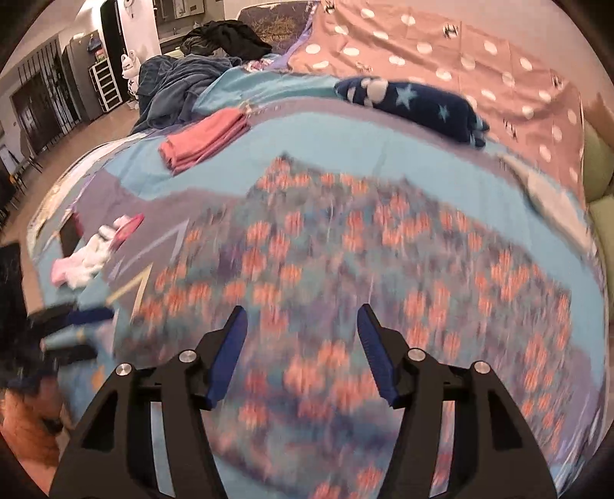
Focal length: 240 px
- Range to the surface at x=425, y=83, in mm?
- About 626 mm.
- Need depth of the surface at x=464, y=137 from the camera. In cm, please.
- About 33.8 cm.
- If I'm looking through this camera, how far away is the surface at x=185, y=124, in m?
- About 0.668 m.
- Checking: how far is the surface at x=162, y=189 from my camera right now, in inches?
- About 16.5 in.
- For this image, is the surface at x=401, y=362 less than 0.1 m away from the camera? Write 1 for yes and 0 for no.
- 1
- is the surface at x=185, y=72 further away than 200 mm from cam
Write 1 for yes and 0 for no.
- 1
